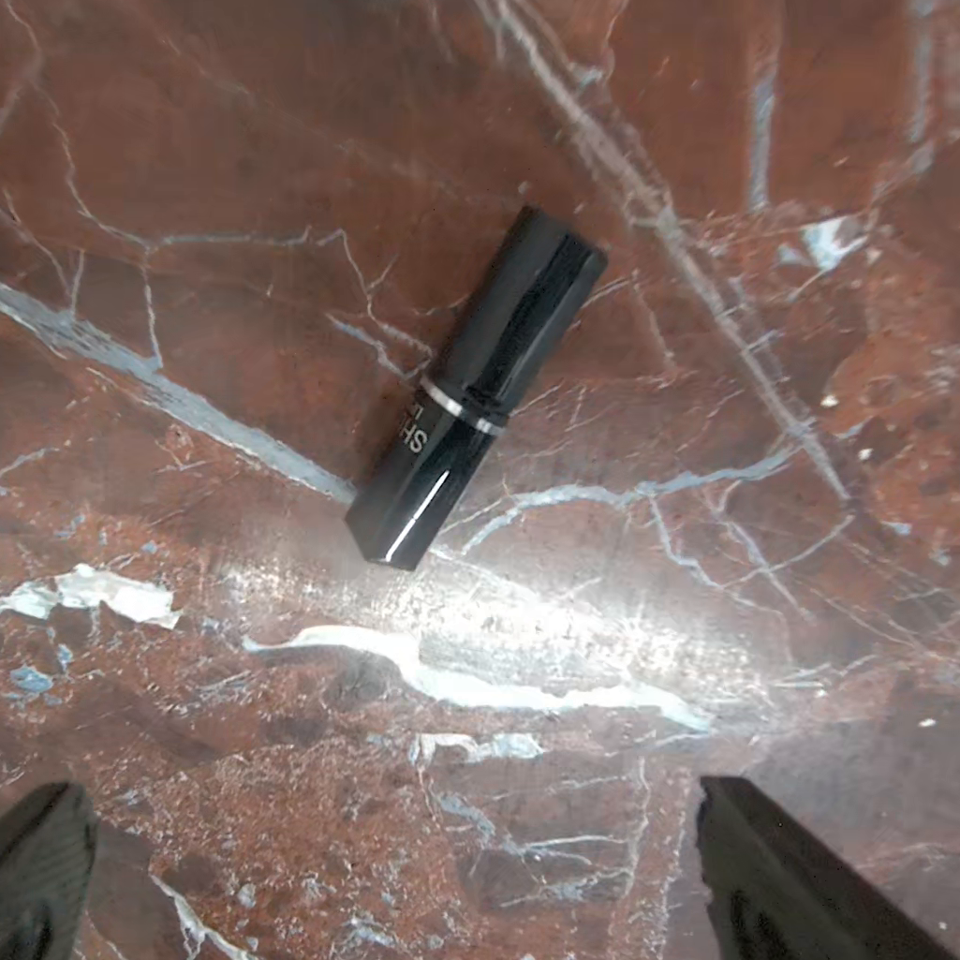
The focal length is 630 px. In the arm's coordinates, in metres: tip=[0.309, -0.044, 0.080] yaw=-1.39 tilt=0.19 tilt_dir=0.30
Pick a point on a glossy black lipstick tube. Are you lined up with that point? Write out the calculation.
Glossy black lipstick tube: pixel (478, 389)
Going straight down, the gripper lands at: (395, 589)
Gap right in the image ~ 0.017 m
Gap up in the image ~ 0.052 m
Image right, in the arm's axes = (cos(yaw), sin(yaw)) = (cos(-1.39), sin(-1.39)) = (0.180, -0.984)
Image up, in the arm's axes = (-sin(yaw), cos(yaw)) = (0.984, 0.180)
Move = gap right * image right + gap up * image up = 0.017 * (0.180, -0.984) + 0.052 * (0.984, 0.180) = (0.054, -0.007) m
New position = tip + move = (0.309, -0.044) + (0.054, -0.007) = (0.363, -0.051) m
Length of the move = sqrt(0.054**2 + (-0.007)**2) = 0.054 m
Lined up (within 0.02 m)? 0.054 >= 0.02, so no
